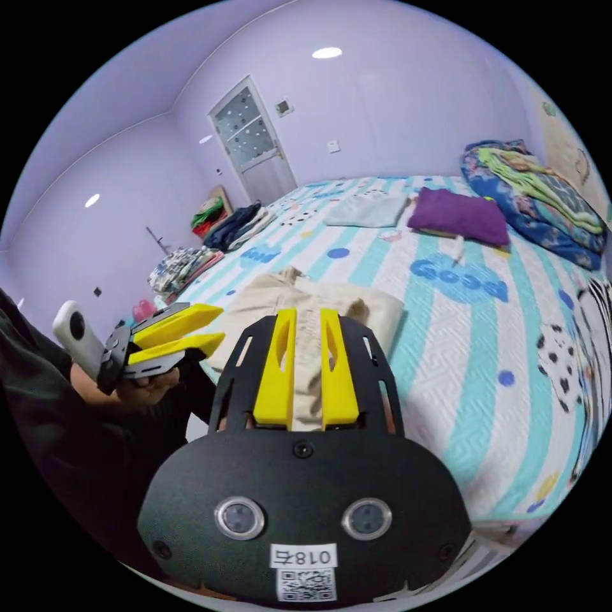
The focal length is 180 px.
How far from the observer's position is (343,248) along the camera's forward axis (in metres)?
0.468

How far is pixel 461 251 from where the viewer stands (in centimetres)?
31.6

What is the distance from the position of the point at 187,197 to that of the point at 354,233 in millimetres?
2692

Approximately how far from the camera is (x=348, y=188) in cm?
96.8

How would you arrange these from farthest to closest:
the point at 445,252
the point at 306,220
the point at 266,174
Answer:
1. the point at 266,174
2. the point at 306,220
3. the point at 445,252

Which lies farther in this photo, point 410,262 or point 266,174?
point 266,174

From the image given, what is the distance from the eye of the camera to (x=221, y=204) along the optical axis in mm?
2042

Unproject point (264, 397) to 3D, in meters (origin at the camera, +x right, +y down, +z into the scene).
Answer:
(-0.016, 0.034, 0.065)

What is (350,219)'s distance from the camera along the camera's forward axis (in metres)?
0.555

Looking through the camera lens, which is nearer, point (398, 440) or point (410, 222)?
point (398, 440)

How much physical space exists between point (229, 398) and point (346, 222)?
2.029 ft

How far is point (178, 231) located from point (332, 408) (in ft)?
9.395

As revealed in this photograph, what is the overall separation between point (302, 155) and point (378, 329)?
1.680m

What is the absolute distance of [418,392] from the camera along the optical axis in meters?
0.182

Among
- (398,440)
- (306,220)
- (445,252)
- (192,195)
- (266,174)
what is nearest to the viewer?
(398,440)

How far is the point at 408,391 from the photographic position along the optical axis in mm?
189

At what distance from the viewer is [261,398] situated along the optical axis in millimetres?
65

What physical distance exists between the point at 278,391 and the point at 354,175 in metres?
1.575

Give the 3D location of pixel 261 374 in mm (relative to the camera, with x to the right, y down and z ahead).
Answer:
(-19, 27, 74)

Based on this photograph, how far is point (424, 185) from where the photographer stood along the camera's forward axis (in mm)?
707

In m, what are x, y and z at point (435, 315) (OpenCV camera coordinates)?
(0.207, 0.006, 0.244)

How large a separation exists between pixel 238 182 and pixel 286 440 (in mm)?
2531

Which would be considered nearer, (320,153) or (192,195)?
(320,153)
